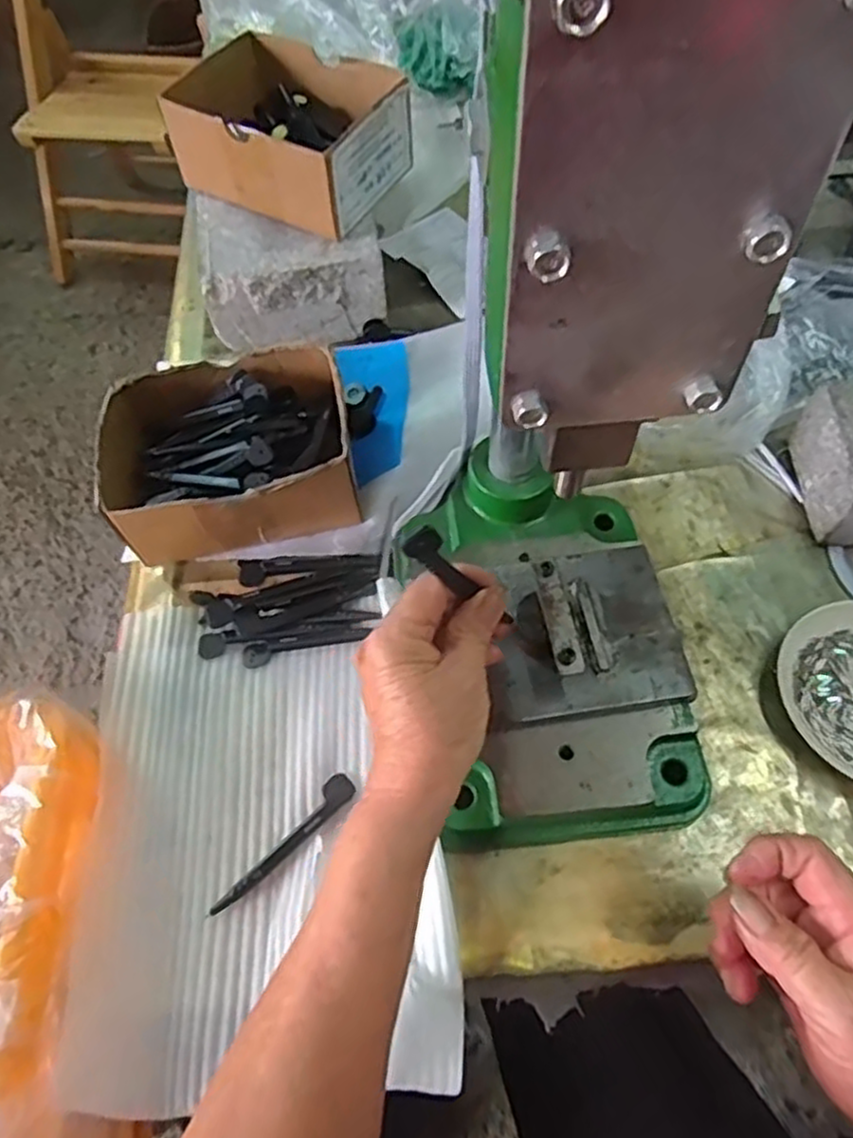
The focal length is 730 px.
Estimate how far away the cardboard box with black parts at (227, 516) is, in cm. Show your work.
Opposite edges: (95, 482), (348, 432)
Real size ≈ 18.2 cm
Size in pixels = √((348 - 95)² + (482 - 432)²) = 258 px
Distance = focal length × real size / size in pixels = 730 × 18.2 / 258 = 51.5 cm
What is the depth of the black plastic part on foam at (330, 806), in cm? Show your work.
Opposite edges: (211, 916), (350, 778)
Real size ≈ 11.0 cm
Size in pixels = √((350 - 211)² + (916 - 778)²) = 196 px
Distance = focal length × real size / size in pixels = 730 × 11.0 / 196 = 41.0 cm
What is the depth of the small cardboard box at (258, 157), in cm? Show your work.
Opposite edges: (167, 136), (411, 136)
Real size ≈ 19.3 cm
Size in pixels = 411 - 167 = 244 px
Distance = focal length × real size / size in pixels = 730 × 19.3 / 244 = 57.7 cm
